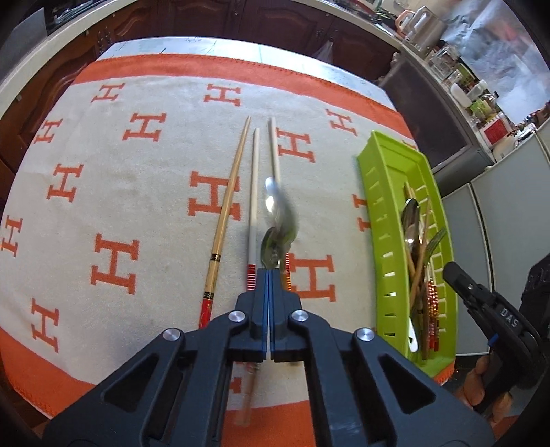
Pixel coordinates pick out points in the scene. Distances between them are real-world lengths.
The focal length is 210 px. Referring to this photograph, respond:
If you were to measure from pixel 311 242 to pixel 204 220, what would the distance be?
0.100m

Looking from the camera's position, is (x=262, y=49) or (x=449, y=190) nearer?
(x=262, y=49)

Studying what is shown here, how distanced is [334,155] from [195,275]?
8.25 inches

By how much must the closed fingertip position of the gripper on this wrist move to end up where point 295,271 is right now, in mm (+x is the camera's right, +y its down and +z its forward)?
(23, 14, 50)

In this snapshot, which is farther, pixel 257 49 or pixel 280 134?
pixel 257 49

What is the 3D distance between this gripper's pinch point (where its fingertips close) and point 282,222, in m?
0.040

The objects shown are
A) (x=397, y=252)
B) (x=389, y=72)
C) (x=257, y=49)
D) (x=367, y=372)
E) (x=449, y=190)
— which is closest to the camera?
(x=367, y=372)

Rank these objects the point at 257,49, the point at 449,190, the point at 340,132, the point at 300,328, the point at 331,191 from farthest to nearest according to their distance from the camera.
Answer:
1. the point at 449,190
2. the point at 257,49
3. the point at 340,132
4. the point at 331,191
5. the point at 300,328

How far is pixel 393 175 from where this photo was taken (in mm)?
272

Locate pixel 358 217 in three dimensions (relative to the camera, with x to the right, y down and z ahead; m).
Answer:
(0.099, 0.002, 0.222)

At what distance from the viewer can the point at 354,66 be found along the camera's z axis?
776 mm

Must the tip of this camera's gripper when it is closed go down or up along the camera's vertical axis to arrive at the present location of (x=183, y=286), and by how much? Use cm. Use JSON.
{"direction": "down", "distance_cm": 2.1}

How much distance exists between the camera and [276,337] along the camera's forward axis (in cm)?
6.9

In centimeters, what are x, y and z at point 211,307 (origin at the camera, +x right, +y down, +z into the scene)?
(-4.5, 7.2, 14.9)

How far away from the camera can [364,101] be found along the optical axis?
13.36 inches

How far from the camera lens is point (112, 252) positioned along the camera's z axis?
0.140m

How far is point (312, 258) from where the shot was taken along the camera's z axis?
0.190 m

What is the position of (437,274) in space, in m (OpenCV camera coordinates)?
(0.221, 0.078, 0.206)

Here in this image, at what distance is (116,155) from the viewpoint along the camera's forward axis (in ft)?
0.558

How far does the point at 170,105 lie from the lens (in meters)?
0.210

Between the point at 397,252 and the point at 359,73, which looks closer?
the point at 397,252

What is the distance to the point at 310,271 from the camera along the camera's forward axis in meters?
0.184

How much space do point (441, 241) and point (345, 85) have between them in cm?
34.2

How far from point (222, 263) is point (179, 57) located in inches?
13.07

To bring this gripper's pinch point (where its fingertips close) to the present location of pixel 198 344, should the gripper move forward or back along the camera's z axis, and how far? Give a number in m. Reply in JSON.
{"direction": "back", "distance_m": 0.070}

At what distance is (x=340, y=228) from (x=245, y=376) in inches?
6.62

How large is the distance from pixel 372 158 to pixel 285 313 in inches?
8.46
